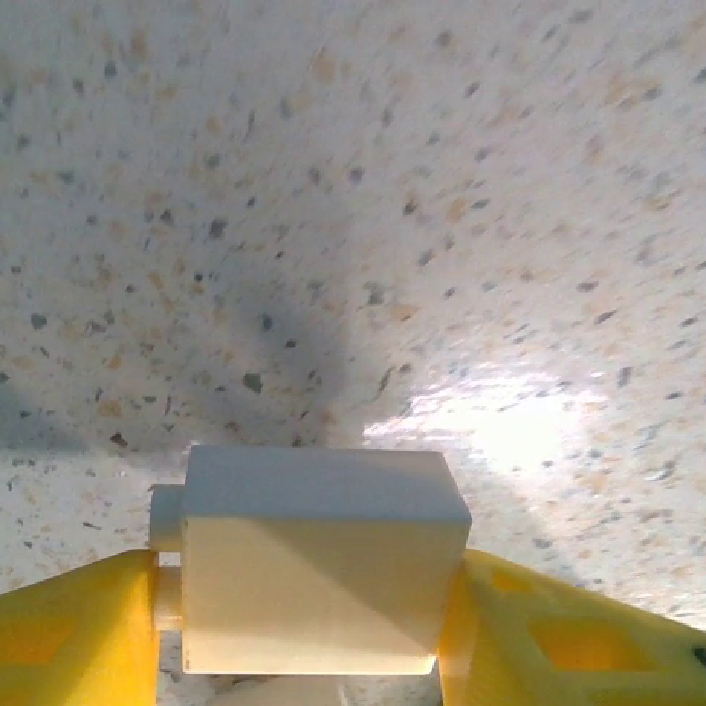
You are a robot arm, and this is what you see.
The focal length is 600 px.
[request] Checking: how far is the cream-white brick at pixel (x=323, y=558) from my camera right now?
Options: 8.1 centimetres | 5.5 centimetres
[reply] 8.1 centimetres
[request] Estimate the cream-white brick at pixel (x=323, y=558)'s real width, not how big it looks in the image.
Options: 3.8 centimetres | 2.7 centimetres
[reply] 3.8 centimetres
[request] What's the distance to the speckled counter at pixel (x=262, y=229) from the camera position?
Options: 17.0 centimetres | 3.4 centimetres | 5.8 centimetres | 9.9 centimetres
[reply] 9.9 centimetres
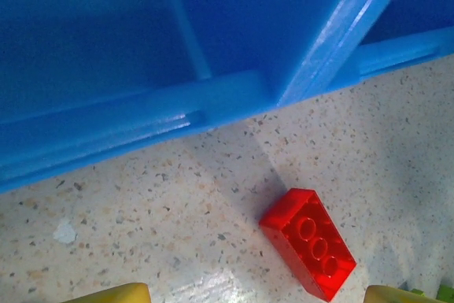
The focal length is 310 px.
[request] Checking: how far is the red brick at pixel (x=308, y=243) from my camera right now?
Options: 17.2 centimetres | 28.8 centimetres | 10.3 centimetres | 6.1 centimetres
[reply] 17.2 centimetres
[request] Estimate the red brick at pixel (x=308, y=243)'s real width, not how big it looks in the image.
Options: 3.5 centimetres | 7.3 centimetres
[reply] 3.5 centimetres
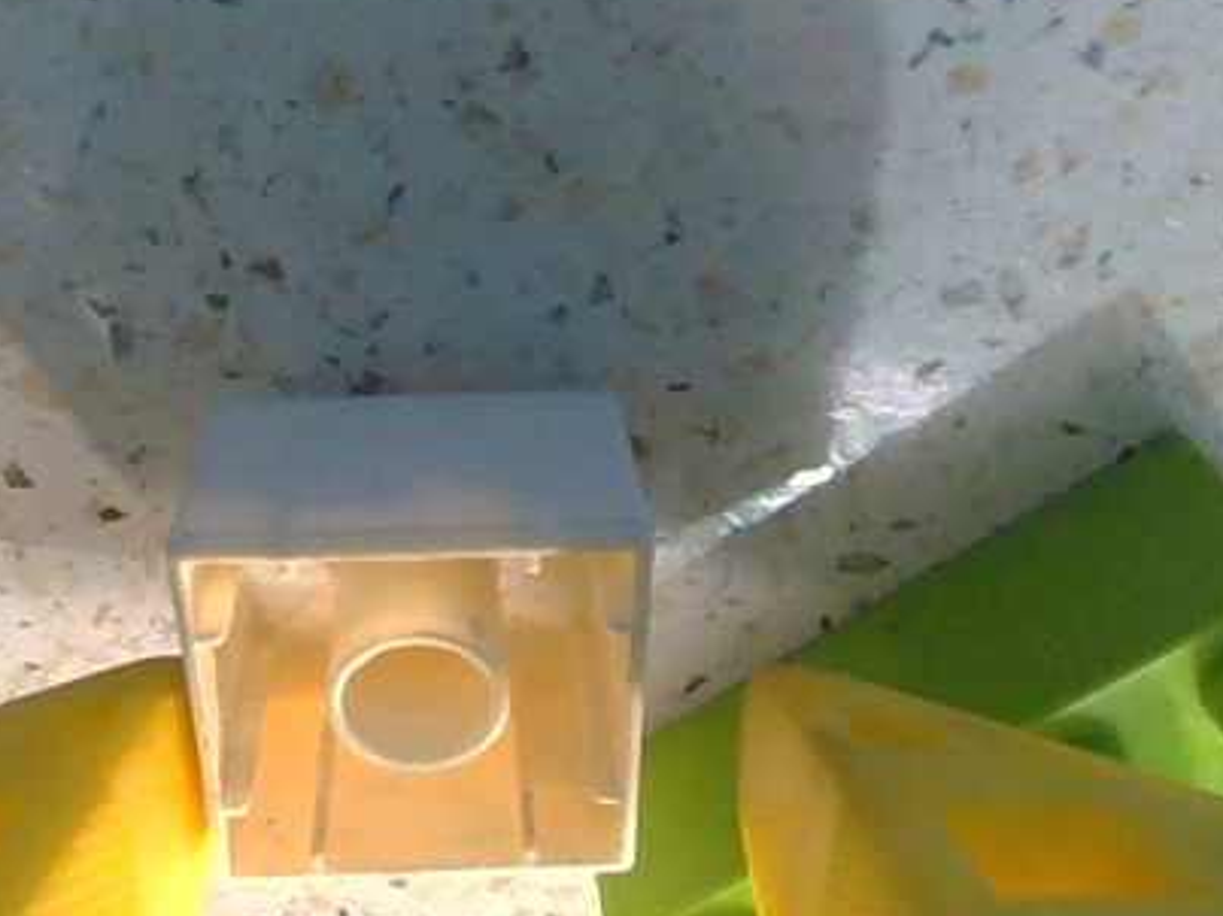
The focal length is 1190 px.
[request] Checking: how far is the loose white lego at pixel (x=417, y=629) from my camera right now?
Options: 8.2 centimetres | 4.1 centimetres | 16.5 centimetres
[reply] 8.2 centimetres
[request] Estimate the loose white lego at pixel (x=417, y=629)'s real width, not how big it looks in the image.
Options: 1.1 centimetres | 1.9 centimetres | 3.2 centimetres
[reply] 3.2 centimetres
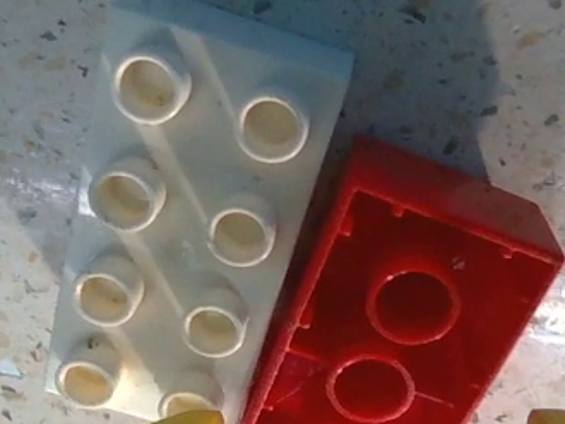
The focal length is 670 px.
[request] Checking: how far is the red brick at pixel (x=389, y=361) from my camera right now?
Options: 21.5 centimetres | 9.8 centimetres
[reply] 9.8 centimetres
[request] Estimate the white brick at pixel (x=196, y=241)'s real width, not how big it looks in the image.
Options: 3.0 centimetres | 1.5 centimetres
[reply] 3.0 centimetres
